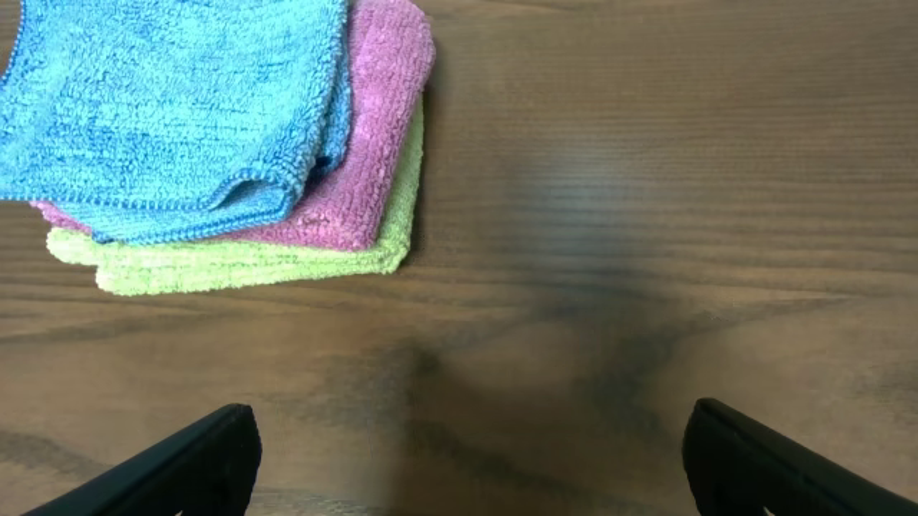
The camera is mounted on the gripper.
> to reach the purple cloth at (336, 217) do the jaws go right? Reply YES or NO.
NO
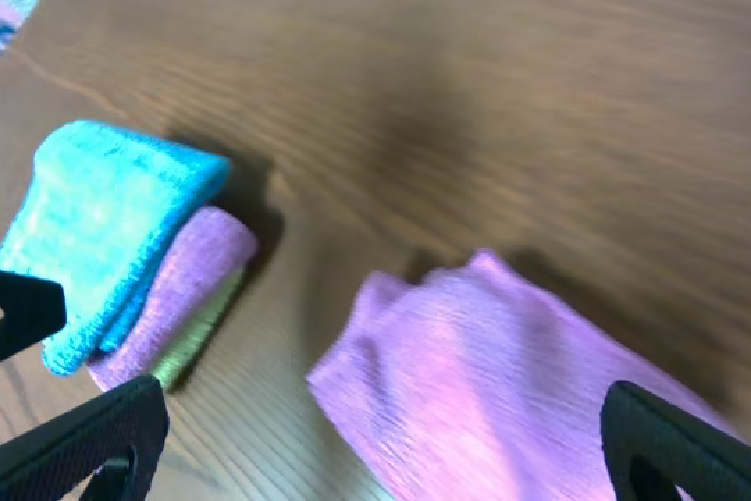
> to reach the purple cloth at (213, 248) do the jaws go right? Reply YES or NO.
NO
